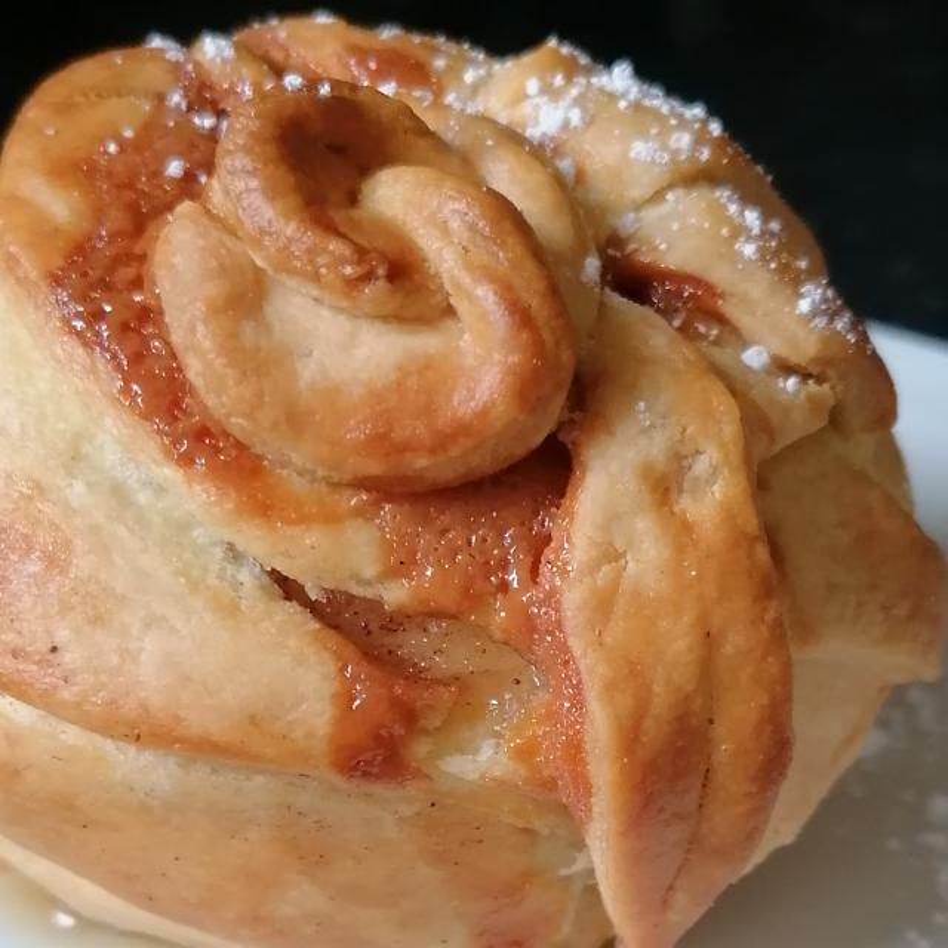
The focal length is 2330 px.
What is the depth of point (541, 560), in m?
0.217
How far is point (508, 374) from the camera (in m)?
0.210
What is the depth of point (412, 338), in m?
0.214
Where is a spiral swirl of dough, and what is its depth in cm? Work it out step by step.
Pixel: (365, 298)
Edges: (217, 162), (531, 449)
Size in pixels = sqrt((531 - 217)**2 + (449 - 162)**2) = 425 px
Real size ~ 3.9 cm
Depth = focal length * real size / size in pixels = 2330 * 3.9 / 425 = 21.4 cm
